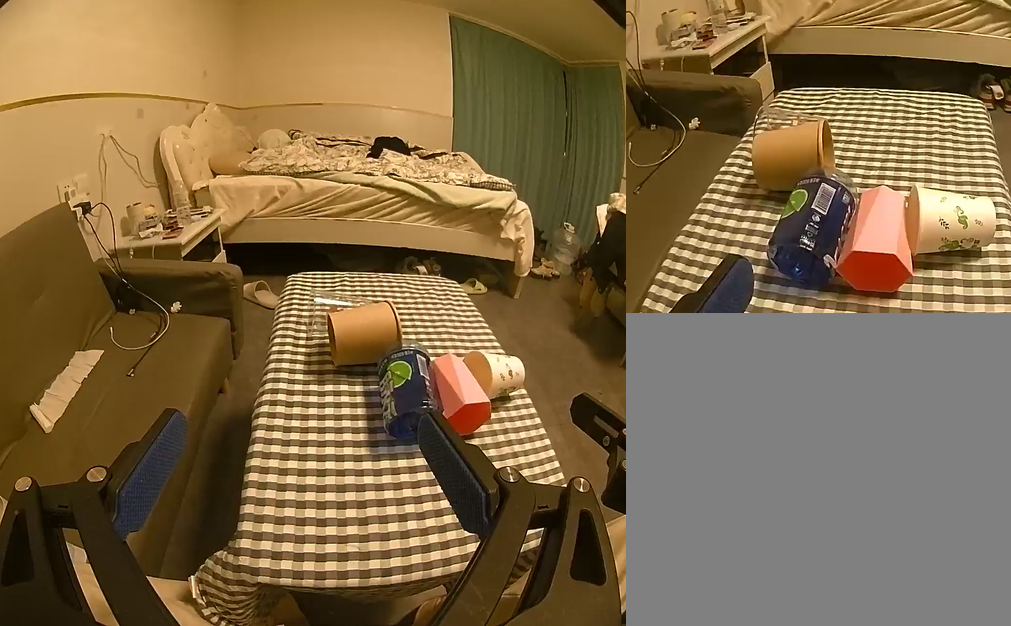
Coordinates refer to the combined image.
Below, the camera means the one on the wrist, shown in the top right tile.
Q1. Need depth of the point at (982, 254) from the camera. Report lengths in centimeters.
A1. 31.7 cm

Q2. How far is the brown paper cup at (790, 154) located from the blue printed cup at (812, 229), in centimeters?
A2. 11.0 cm

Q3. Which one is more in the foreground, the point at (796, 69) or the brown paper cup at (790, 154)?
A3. the brown paper cup at (790, 154)

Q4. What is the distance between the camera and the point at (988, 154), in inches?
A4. 17.5 in

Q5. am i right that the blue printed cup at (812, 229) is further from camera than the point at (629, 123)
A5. no

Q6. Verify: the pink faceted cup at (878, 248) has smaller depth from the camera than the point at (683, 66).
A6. yes

